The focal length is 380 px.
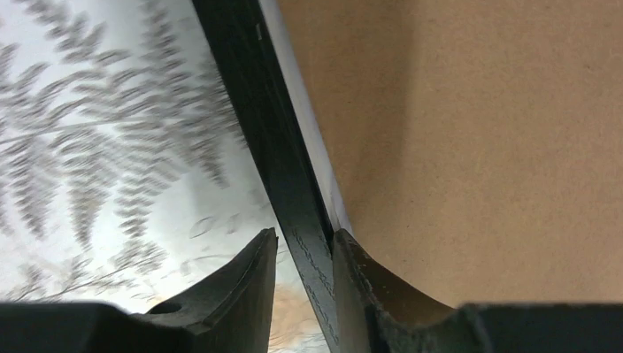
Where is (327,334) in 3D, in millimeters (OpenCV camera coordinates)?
(8, 76, 180)

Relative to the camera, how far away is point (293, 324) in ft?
0.596

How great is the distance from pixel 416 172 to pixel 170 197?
9.6cm

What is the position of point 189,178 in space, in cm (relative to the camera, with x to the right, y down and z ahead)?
(-4.6, 0.1, 14.5)

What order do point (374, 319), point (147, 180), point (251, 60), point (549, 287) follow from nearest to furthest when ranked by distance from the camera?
point (374, 319), point (251, 60), point (147, 180), point (549, 287)

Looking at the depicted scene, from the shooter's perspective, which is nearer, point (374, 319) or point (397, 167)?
point (374, 319)

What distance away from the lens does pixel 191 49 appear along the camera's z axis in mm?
126

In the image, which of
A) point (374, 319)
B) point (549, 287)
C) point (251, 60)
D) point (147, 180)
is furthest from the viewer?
point (549, 287)

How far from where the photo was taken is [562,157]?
142 mm

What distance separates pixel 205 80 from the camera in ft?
0.427

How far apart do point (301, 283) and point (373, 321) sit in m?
0.110

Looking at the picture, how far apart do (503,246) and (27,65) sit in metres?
0.186

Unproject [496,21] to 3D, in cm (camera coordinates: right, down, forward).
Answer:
(5.8, -4.9, 12.2)

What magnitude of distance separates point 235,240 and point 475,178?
9.8 cm

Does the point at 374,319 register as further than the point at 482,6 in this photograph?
No

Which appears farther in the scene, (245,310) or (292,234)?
(292,234)

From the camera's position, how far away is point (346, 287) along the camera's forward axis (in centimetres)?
8.8

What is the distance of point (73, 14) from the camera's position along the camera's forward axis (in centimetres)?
11.9

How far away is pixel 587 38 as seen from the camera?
124mm

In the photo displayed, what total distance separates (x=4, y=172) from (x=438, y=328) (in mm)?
165

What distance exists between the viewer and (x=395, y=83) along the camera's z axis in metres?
0.134

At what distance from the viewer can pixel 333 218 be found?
0.151m

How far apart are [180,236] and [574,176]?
6.17 inches
